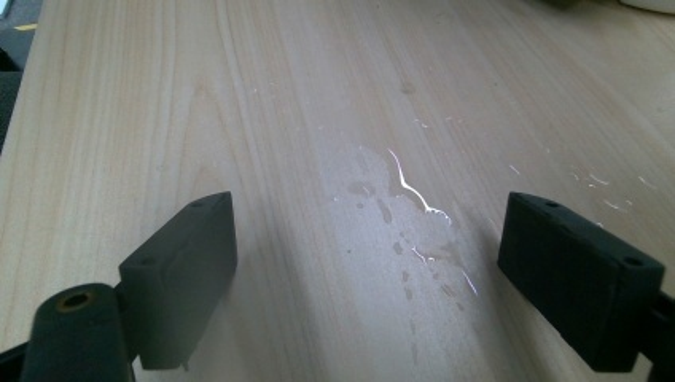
i need the depth for the point at [172, 140]
Answer: around 5 inches
Guess how far the point at [626, 83] is from the lens.
Answer: around 5 inches
As seen in the photo, which lies farther from the camera: the point at [304, 239] or the point at [70, 85]?
Answer: the point at [70, 85]
Say whether the point at [62, 214] sits closer to the lens than the point at [392, 42] does.
Answer: yes
Work out how far the point at [392, 42] is from the point at [172, 140].
Answer: around 4 inches
Distance of the point at [554, 231] from camera < 1 inch?
Answer: no
Calculate the distance from the point at [626, 83] to the point at [304, 239].
Answer: around 6 inches
What's the as-the-crow-flies distance from the point at [70, 85] to the point at [554, 231]?
Answer: around 7 inches
